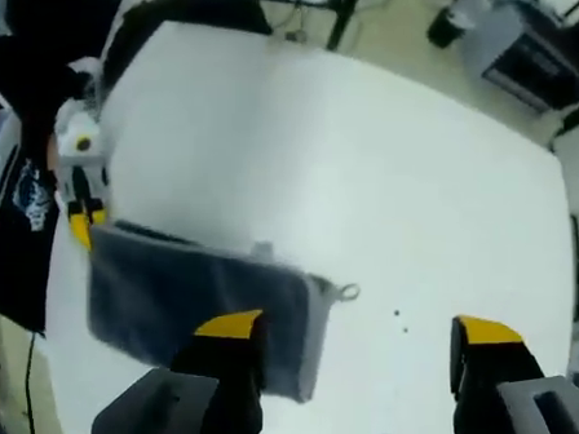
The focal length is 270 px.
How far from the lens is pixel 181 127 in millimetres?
410

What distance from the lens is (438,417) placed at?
13.28 inches

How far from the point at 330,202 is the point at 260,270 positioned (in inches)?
5.80

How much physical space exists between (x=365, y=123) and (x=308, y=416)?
495 mm

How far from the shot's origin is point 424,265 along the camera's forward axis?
1.326 feet

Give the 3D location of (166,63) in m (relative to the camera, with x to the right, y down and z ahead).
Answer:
(-0.258, -0.281, 0.435)

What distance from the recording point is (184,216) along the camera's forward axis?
38.0 centimetres

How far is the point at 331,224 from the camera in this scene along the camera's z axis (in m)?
0.403

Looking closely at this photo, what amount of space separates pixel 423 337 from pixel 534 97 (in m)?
2.316

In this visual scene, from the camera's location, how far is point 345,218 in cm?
40.8

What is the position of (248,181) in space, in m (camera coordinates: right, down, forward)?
(-0.061, -0.051, 0.404)

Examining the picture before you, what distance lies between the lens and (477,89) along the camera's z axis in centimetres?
154.2

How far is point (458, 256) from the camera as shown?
16.30 inches

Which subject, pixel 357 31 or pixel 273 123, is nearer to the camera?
pixel 273 123

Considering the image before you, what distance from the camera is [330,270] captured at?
38.6 centimetres

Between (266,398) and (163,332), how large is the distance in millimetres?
166

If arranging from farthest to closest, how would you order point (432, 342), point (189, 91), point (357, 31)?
point (357, 31), point (189, 91), point (432, 342)

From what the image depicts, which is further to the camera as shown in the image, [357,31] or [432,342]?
[357,31]

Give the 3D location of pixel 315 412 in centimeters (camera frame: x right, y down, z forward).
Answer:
(2.0, 29.1, 33.1)

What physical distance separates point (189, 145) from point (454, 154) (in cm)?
49.3

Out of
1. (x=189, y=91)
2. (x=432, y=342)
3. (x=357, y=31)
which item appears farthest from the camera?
(x=357, y=31)

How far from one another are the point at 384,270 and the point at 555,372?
619 millimetres
